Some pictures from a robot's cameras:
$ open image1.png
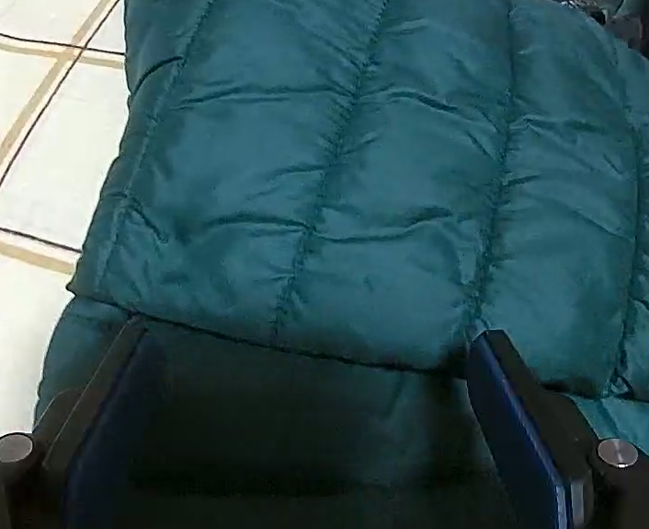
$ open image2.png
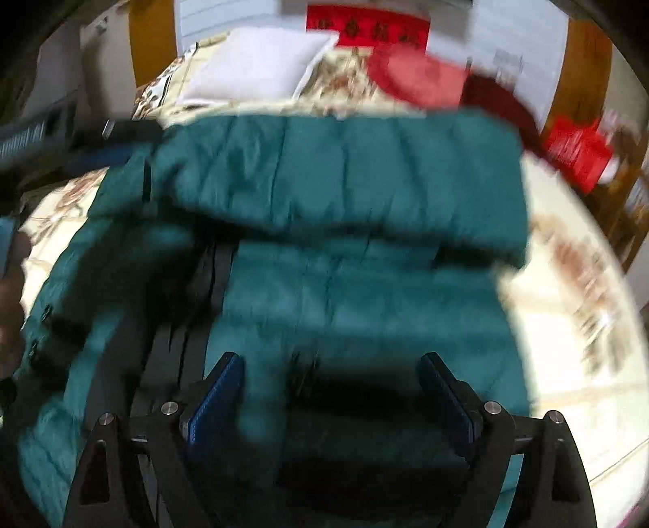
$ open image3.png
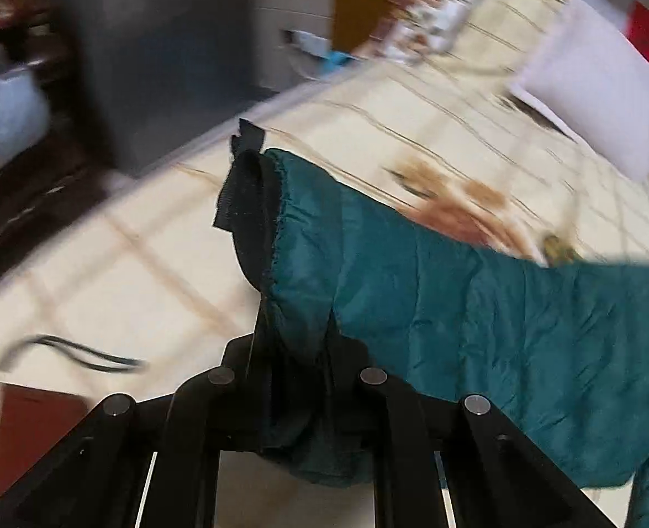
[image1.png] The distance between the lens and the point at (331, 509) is 12.3 cm.
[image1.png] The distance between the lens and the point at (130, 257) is 14.1 cm.
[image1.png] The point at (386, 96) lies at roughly 15.5 cm from the camera.
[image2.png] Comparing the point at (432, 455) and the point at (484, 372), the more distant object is the point at (484, 372).
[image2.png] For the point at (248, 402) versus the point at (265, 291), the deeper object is the point at (265, 291).
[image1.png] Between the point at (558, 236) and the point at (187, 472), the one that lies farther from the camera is the point at (558, 236).
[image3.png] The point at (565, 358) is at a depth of 19.1 cm.
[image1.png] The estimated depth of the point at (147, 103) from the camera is 14.8 cm.
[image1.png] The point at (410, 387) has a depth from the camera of 13.9 cm.
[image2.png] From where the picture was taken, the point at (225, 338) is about 13.3 cm away.
